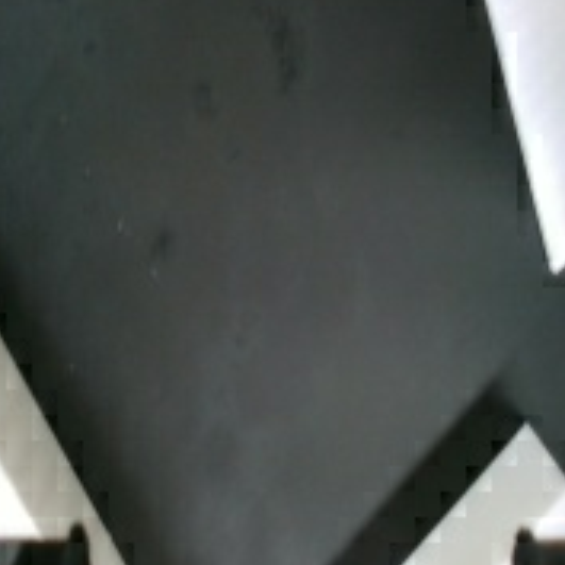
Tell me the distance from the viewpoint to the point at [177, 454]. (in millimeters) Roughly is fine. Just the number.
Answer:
198
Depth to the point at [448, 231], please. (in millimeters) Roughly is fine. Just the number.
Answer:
193
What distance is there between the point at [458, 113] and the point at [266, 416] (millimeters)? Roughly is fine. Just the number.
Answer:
96
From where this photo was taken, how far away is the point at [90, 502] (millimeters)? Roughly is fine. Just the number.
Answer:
198
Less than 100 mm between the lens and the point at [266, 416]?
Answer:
No.
